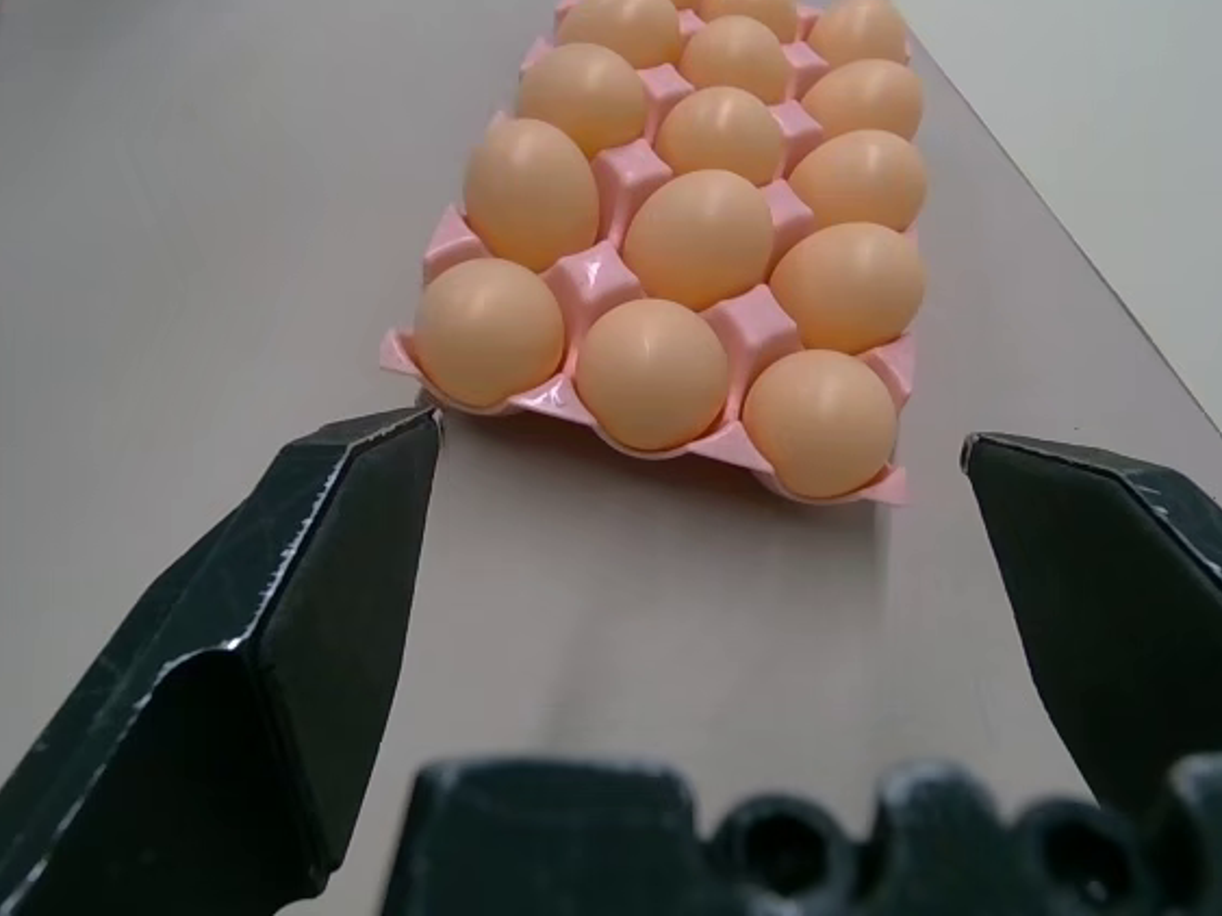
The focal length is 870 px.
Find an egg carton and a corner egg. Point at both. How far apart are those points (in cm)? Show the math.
Egg carton: at (593, 281), depth ≈ 23.2 cm
Corner egg: at (491, 331), depth ≈ 20.7 cm
Gap across the image ≈ 2.7 cm
Depth gap = 23.2 − 20.7 = 2.5 cm
Distance = √(gap across the image² + depth gap²) = √(2.7² + 2.5²) = 3.7 cm
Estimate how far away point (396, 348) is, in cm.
21.0
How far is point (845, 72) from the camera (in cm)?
30.2
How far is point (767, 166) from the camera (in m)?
0.27
